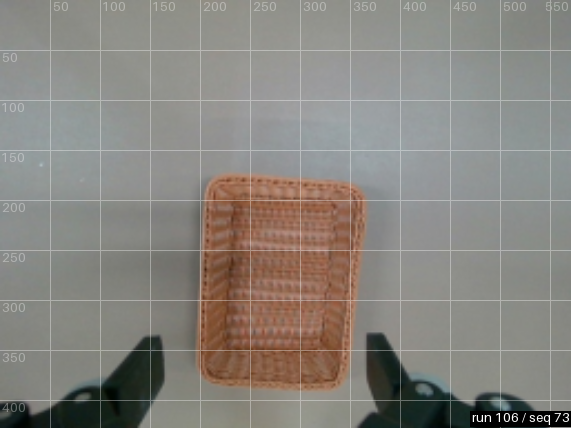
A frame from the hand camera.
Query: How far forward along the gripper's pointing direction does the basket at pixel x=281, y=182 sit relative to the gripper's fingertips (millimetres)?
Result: Approx. 370 mm.
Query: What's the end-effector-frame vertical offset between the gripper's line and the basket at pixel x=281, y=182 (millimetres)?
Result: 67 mm up.
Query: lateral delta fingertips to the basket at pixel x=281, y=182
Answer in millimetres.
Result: 5 mm to the right.
